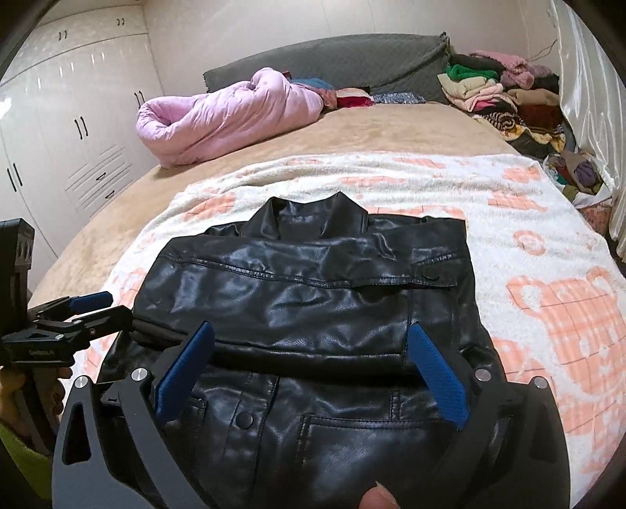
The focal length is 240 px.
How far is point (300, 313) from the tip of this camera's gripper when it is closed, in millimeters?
102

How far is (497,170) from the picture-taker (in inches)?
16.93

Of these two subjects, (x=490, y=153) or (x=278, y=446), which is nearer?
(x=278, y=446)

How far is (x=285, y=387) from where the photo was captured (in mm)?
189

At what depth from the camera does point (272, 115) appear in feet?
2.921

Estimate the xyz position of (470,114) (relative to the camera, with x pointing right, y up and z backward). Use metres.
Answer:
(0.972, 0.871, -1.033)

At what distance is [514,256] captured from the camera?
245 millimetres

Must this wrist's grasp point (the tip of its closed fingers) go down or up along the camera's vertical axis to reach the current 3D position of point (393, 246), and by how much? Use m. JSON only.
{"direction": "up", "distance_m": 0.049}

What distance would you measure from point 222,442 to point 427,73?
2.112 metres

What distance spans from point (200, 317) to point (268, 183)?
14.59 inches

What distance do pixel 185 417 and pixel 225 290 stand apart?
15.1 cm

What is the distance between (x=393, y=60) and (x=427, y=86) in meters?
0.328

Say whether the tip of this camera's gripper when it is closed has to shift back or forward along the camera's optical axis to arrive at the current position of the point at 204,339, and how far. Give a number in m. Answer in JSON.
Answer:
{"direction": "back", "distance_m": 0.030}

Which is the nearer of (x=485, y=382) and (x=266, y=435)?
(x=485, y=382)

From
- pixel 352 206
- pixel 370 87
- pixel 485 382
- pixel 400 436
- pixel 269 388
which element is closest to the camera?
pixel 485 382

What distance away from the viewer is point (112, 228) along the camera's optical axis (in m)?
0.630

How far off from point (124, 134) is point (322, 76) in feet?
6.283

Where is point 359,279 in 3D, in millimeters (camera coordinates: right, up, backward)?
(47, -23, -236)

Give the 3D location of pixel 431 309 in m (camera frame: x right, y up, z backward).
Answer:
(0.102, -0.045, -0.182)

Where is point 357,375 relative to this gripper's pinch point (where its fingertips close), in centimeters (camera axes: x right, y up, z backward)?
(3.6, -6.1, -4.9)

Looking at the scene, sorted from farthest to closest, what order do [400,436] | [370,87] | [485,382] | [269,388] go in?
[370,87]
[269,388]
[400,436]
[485,382]

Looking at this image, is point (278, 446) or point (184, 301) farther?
point (184, 301)

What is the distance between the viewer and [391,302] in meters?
0.205

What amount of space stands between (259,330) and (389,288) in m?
0.128

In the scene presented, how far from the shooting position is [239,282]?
26.9 centimetres

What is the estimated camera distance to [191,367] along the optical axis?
0.082m

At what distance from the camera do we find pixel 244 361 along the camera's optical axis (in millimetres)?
204
